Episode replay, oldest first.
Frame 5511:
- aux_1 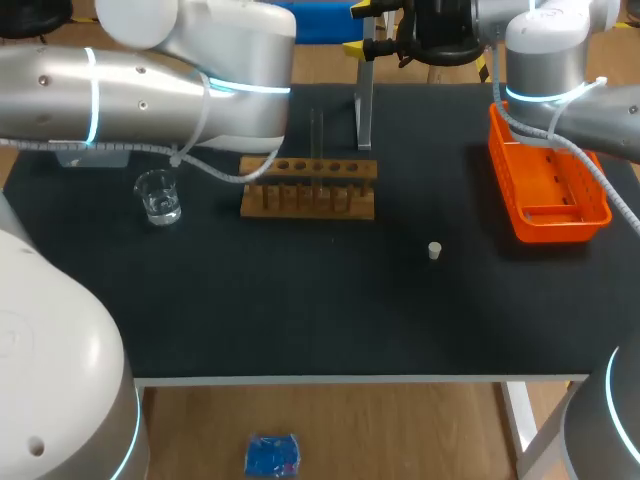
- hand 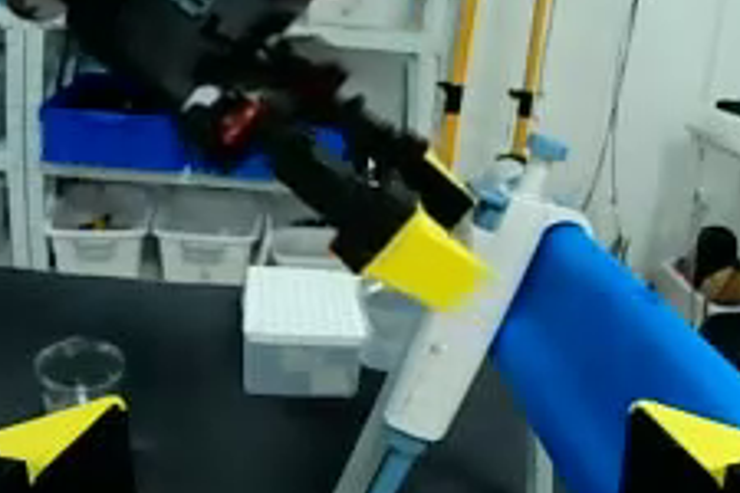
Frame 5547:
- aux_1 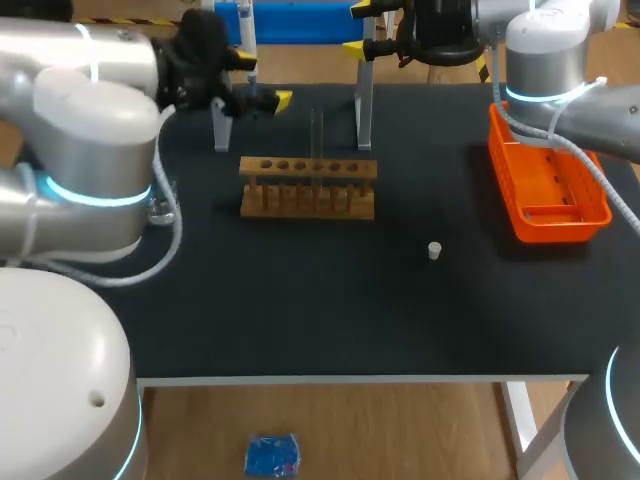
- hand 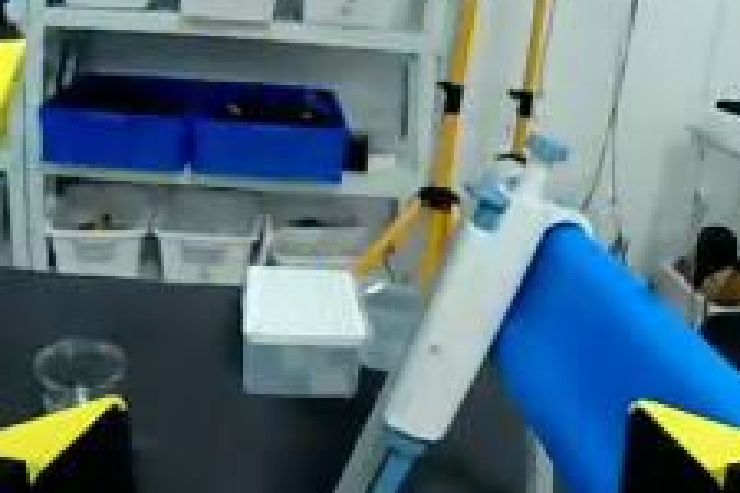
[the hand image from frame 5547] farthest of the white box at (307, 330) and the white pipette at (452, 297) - The white box.
